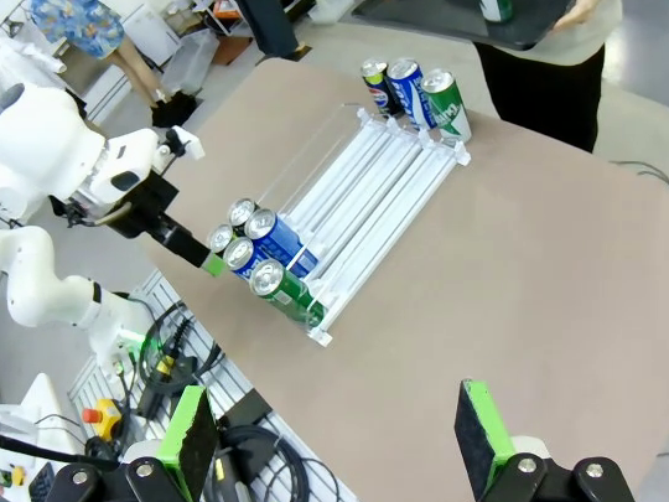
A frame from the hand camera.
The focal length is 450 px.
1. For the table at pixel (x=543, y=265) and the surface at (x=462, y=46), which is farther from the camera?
Between the table at pixel (x=543, y=265) and the surface at (x=462, y=46), the more distant from the lens is the surface at (x=462, y=46).
